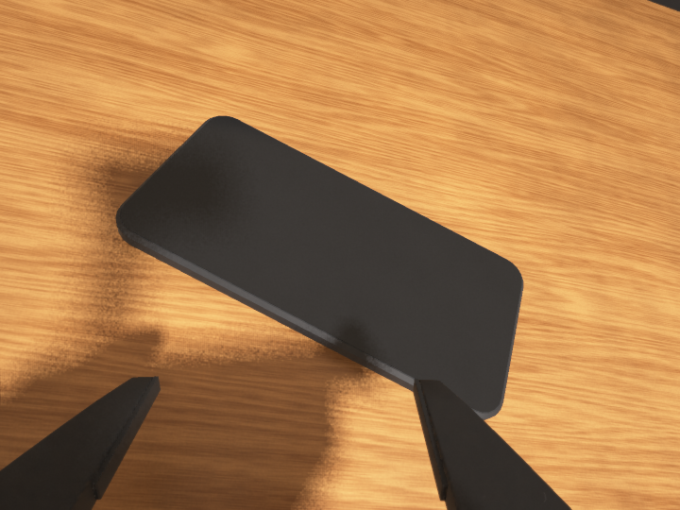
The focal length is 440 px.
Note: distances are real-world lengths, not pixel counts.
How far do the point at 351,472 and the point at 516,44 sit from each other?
317mm

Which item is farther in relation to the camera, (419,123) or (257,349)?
(419,123)

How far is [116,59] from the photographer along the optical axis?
0.684 feet

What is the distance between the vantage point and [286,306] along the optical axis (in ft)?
0.516

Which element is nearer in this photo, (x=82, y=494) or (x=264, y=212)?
(x=82, y=494)

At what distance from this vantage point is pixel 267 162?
190 mm

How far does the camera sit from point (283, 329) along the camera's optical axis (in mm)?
161

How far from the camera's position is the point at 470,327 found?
174mm

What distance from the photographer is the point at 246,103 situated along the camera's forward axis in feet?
0.712

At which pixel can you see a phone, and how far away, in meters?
(331, 260), 0.173 meters

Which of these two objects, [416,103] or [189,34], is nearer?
[189,34]

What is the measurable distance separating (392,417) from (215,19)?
0.742ft

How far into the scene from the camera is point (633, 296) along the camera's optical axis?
0.220 m

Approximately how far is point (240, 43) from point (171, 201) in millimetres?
120

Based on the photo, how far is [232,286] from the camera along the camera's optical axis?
6.15 inches

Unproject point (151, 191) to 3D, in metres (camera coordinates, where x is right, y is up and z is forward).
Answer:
(-0.071, 0.024, 0.167)

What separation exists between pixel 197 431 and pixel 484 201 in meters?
0.170

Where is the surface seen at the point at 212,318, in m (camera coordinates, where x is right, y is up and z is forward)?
(-0.045, -0.023, 0.156)
